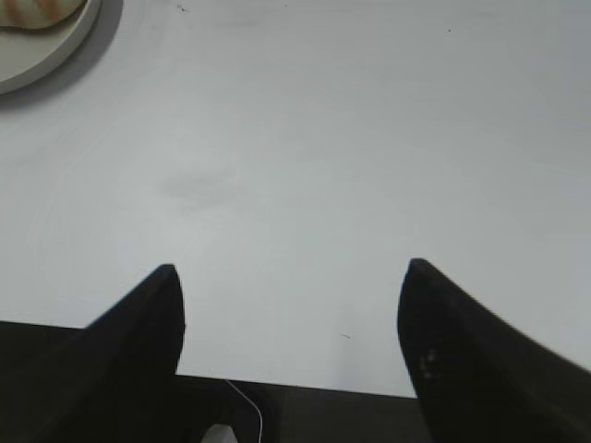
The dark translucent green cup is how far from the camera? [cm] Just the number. dark translucent green cup not found
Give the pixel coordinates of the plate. (37, 57)
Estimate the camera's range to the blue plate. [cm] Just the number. no blue plate in this image
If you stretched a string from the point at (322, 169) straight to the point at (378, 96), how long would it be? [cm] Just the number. 7.5
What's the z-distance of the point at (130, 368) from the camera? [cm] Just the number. 8.6
